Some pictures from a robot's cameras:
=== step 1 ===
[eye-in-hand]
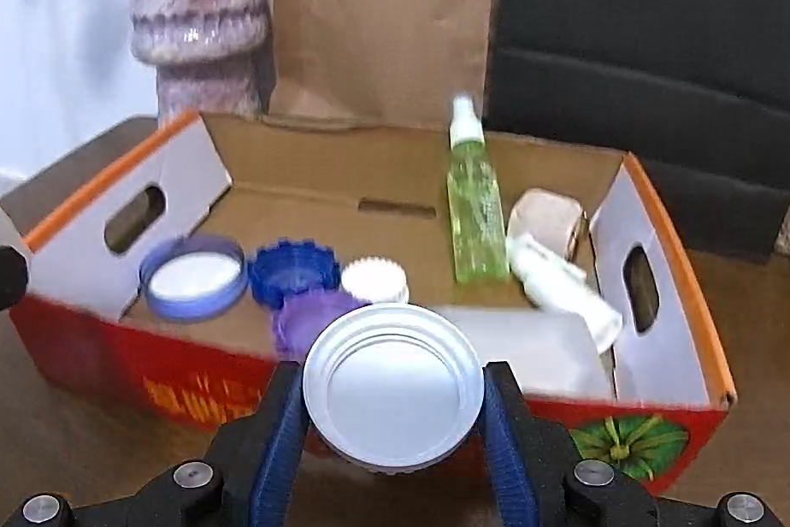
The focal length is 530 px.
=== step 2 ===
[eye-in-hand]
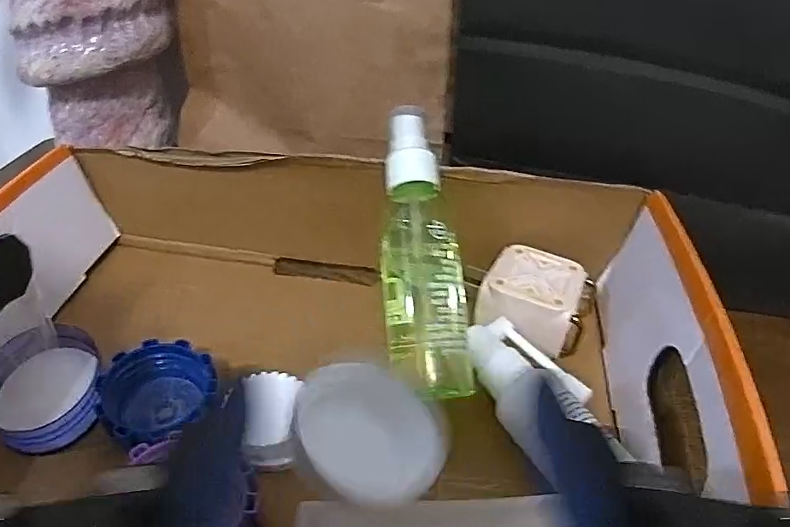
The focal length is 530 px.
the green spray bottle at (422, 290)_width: 3.2 cm
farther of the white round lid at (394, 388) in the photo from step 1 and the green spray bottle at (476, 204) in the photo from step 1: the green spray bottle
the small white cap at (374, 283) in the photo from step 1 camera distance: 29.1 cm
